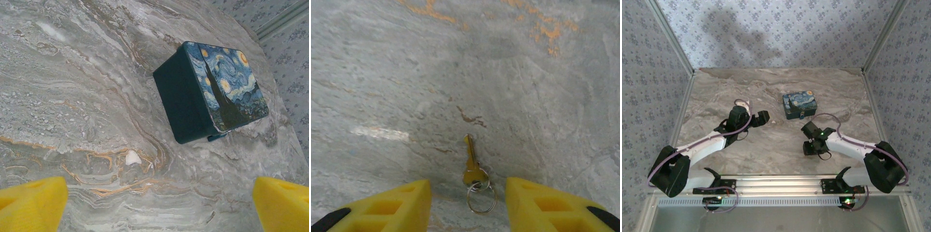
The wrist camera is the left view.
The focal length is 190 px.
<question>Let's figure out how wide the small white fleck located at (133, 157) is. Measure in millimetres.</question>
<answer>17 millimetres.</answer>
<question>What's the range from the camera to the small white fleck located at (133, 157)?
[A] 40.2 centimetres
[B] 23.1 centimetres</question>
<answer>[B] 23.1 centimetres</answer>
